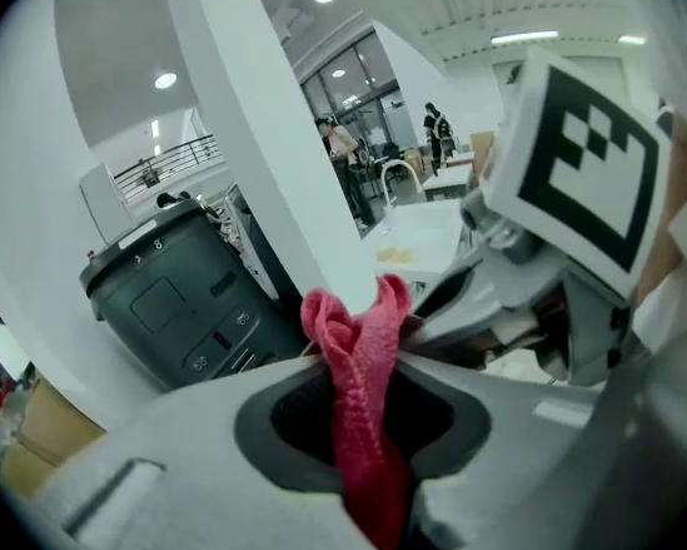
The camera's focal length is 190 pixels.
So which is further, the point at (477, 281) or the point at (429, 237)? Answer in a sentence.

I'd go with the point at (429, 237).

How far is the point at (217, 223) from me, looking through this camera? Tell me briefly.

Depth: 71.4 cm.

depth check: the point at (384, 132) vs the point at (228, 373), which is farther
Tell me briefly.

Probably the point at (384, 132).

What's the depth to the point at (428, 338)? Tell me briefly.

Around 9.1 cm.

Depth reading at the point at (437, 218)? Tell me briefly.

Estimated at 91.7 cm.

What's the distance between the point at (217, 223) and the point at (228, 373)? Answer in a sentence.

The distance is about 61.0 cm.

